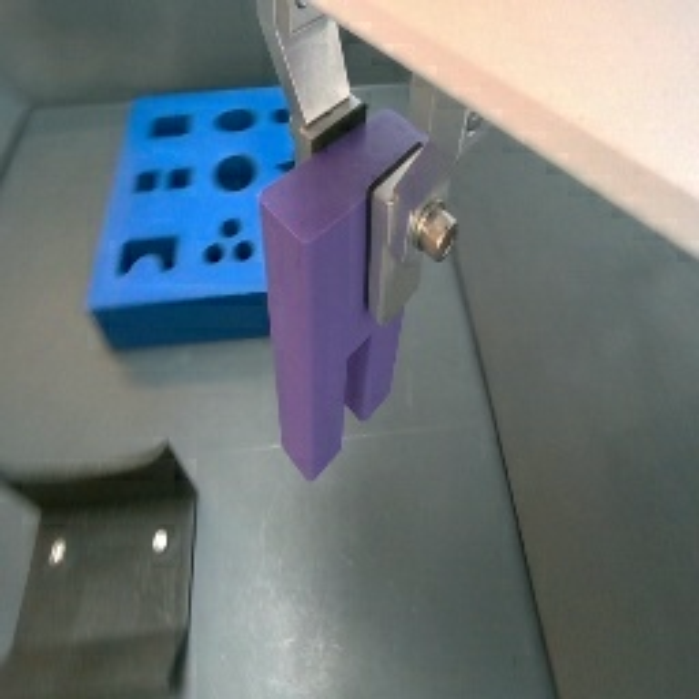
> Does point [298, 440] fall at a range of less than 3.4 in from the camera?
no
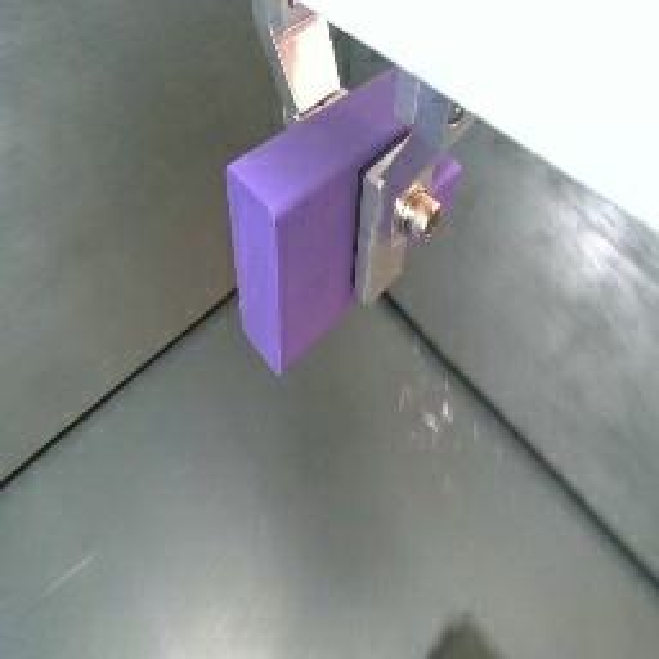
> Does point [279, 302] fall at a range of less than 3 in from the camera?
no
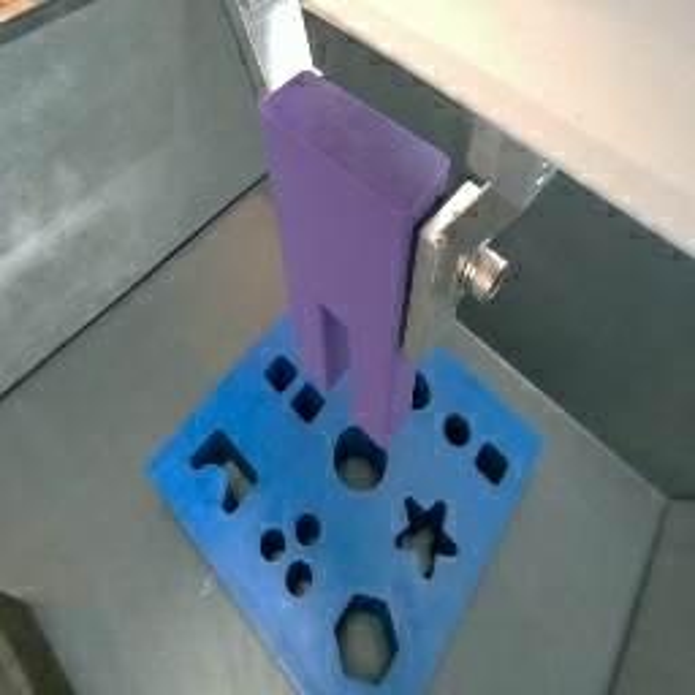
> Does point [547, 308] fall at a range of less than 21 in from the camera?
yes
